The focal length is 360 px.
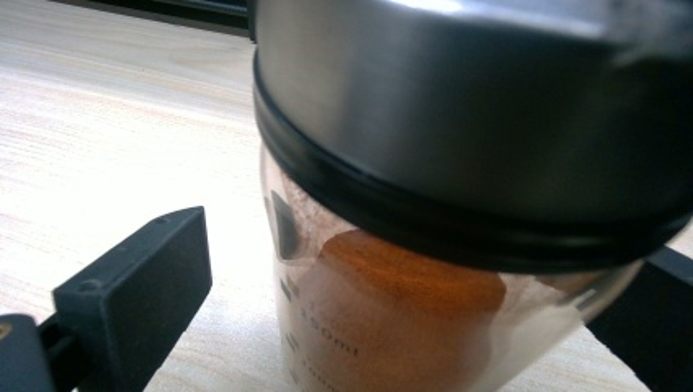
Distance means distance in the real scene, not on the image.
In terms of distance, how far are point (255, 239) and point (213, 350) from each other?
80 millimetres

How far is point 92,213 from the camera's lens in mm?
254

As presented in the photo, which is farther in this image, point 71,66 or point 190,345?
point 71,66

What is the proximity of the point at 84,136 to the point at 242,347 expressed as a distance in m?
0.250

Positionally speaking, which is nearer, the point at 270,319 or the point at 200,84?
the point at 270,319

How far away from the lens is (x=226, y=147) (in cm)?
32.2

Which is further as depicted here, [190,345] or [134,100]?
[134,100]

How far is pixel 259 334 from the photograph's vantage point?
0.682ft

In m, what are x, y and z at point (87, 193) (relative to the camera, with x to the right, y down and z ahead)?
(-0.195, -0.002, 0.267)

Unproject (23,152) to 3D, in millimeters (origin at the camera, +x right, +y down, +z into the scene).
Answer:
(-266, -36, 291)

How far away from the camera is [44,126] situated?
0.319 m

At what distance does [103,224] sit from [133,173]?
0.054 meters

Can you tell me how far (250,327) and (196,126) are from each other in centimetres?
21.4

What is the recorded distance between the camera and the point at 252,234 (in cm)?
25.7

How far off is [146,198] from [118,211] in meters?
0.020

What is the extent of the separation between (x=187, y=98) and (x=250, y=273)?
233 mm

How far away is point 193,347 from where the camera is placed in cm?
19.8

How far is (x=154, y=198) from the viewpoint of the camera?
27.1 cm

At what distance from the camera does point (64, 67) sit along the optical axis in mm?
394

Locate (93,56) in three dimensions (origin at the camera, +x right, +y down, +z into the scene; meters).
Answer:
(-0.301, -0.167, 0.421)

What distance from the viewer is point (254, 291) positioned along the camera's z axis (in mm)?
226
